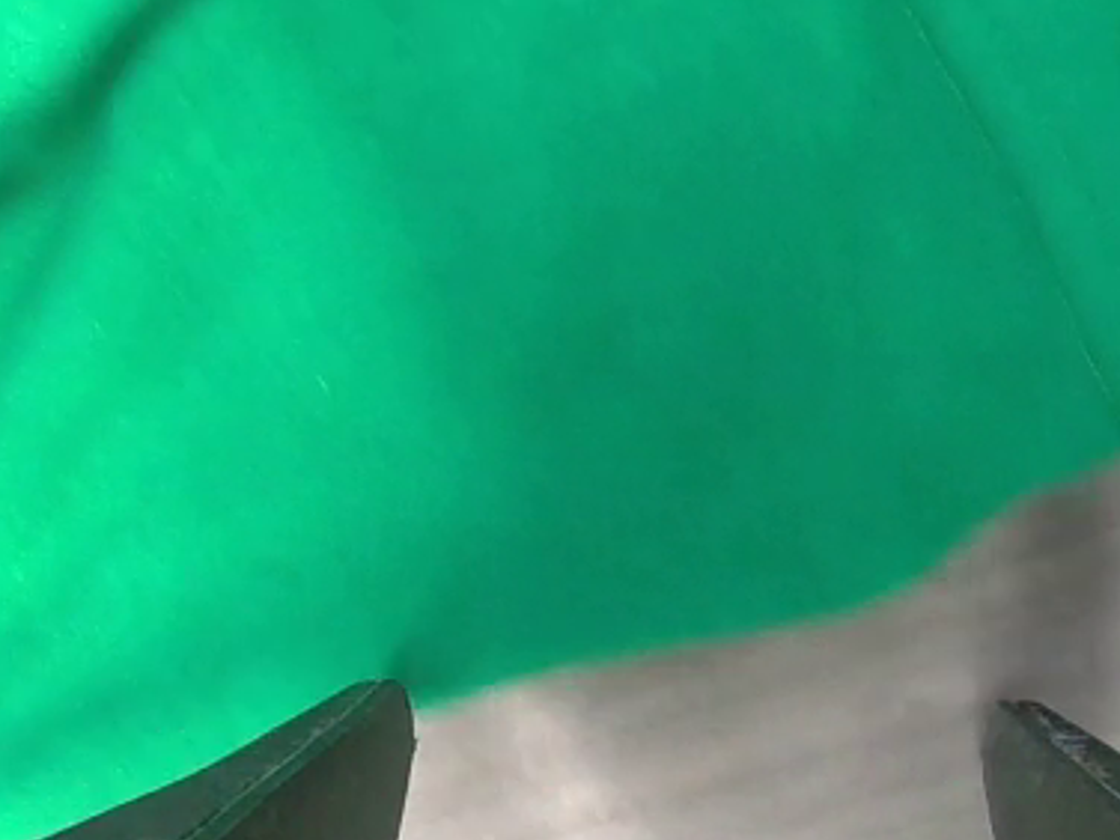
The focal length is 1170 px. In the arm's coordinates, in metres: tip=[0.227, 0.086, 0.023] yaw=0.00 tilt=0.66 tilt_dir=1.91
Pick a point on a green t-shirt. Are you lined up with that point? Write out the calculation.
Green t-shirt: pixel (308, 284)
Spot straight below the gripper: (713, 699)
Gap right in the picture ≈ -0.055 m
Gap up in the picture ≈ 0.054 m
Picture right, in the arm's axes = (cos(yaw), sin(yaw)) = (cos(0.00), sin(0.00)) = (1.000, 0.000)
Picture up, in the arm's axes = (-sin(yaw), cos(yaw)) = (0.000, 1.000)
Move = gap right * picture right + gap up * picture up = -0.055 * (1.000, 0.000) + 0.054 * (0.000, 1.000) = (-0.055, 0.054) m
New position = tip + move = (0.227, 0.086) + (-0.055, 0.054) = (0.172, 0.140) m
Distance to move = sqrt((-0.055)^2 + 0.054^2) = 0.077 m
Lined up (within 0.02 m)? 0.077 >= 0.02, so no
